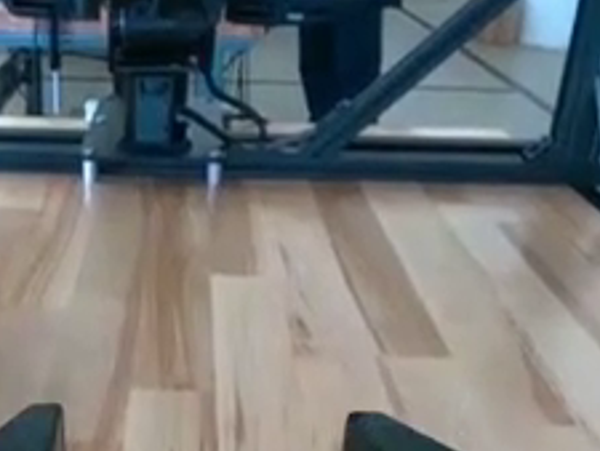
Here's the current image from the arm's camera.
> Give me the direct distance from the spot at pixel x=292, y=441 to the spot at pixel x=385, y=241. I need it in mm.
Approx. 270 mm.
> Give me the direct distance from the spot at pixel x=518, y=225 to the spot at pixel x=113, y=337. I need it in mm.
Approx. 358 mm.
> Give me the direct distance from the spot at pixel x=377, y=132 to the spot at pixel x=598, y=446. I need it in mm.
Approx. 493 mm.
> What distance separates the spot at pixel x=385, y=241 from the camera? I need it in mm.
Approx. 656 mm.
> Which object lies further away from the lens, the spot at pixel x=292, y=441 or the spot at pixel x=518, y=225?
The spot at pixel x=518, y=225.
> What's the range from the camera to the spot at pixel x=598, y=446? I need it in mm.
Approx. 430 mm.
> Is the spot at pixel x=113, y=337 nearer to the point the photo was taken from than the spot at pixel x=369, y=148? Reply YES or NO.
YES.
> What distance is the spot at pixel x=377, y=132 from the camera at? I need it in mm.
Approx. 878 mm.
